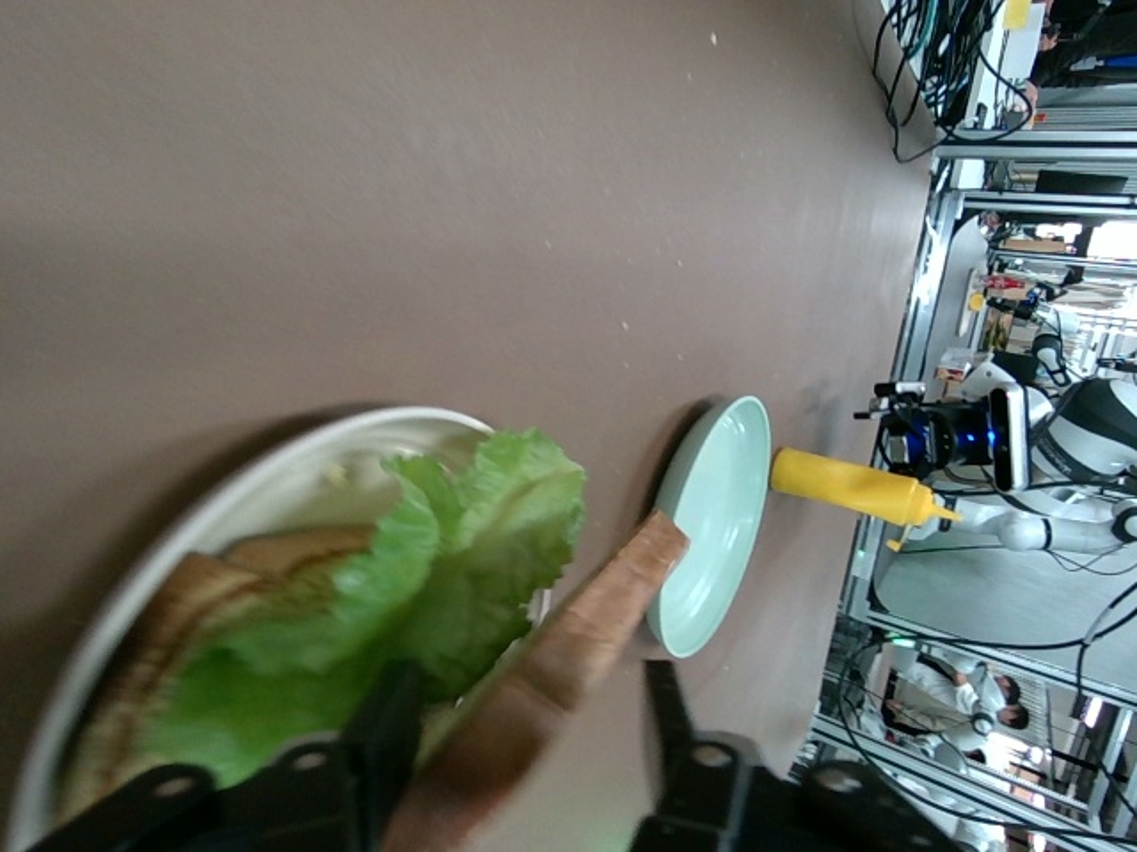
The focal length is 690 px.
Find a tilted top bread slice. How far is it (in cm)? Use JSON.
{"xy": [587, 641], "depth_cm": 15.0}
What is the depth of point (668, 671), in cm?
14.9
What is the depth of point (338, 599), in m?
0.180
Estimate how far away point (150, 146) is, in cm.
16.1
